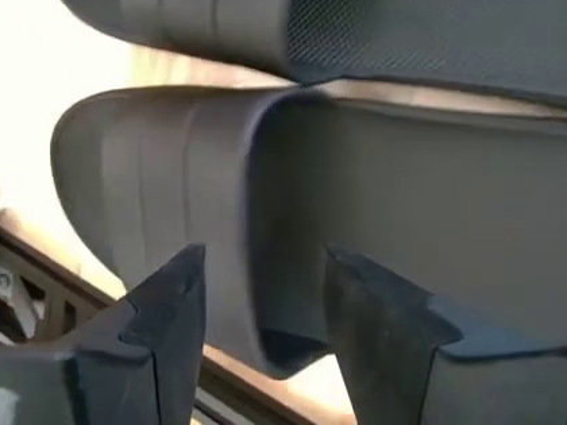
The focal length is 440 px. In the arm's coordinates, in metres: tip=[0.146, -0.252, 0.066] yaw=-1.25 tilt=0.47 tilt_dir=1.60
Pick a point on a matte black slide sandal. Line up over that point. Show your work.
Matte black slide sandal: at (485, 15)
Going straight down, the gripper lands at: (324, 206)
Error right in the image ≈ 0.044 m
Error up in the image ≈ 0.063 m
Image right, in the arm's axes = (cos(yaw), sin(yaw)) = (cos(-1.25), sin(-1.25)) = (0.315, -0.949)
Image up, in the arm's axes = (-sin(yaw), cos(yaw)) = (0.949, 0.315)
Move = error right · image right + error up · image up = 0.044 · (0.315, -0.949) + 0.063 · (0.949, 0.315) = (0.074, -0.022) m
Goal = tip + move = (0.146, -0.252) + (0.074, -0.022) = (0.220, -0.274) m
Distance to move = √(0.074² + (-0.022)²) = 0.077 m
Lined up to begin with (within 0.02 m)? 0.077 ≥ 0.02, so no
